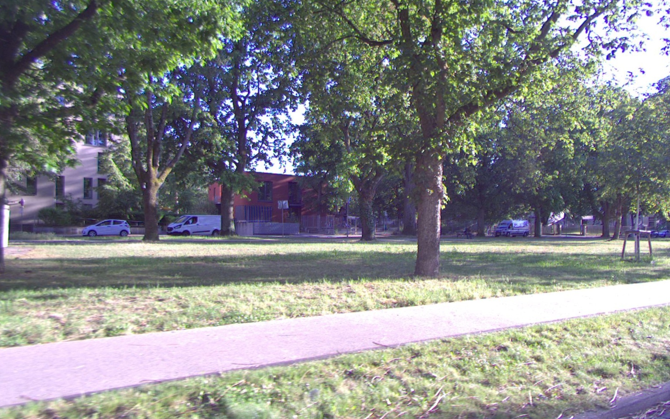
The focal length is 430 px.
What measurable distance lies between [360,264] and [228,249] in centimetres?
594

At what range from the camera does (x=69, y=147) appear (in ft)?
30.5

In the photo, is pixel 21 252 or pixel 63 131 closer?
pixel 63 131

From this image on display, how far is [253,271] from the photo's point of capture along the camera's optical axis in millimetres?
10336

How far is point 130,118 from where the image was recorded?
2016 cm

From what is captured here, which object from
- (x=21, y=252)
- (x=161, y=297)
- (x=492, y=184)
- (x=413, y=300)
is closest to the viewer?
(x=161, y=297)

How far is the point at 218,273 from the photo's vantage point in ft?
32.1

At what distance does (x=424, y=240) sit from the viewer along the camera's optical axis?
10001 millimetres

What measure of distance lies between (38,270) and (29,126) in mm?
2772

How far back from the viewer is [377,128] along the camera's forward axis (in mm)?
9769

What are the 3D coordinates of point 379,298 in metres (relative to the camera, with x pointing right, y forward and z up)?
(0.77, 7.26, -1.46)

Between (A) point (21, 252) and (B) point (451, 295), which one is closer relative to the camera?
(B) point (451, 295)

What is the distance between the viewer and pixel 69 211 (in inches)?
1656

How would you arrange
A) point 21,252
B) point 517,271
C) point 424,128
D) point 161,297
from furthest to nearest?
point 21,252
point 517,271
point 424,128
point 161,297

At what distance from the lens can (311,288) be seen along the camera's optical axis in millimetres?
7925

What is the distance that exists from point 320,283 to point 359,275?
1237 mm

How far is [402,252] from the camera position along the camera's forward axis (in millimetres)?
17065

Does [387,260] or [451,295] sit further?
[387,260]

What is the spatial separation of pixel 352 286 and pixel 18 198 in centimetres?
3729

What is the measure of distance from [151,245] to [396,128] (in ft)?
42.2

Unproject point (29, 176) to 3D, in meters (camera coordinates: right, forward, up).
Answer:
(-32.53, 45.58, 3.34)

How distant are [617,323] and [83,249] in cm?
1518

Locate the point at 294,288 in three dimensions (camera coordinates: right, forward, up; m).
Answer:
(-0.74, 7.74, -1.39)
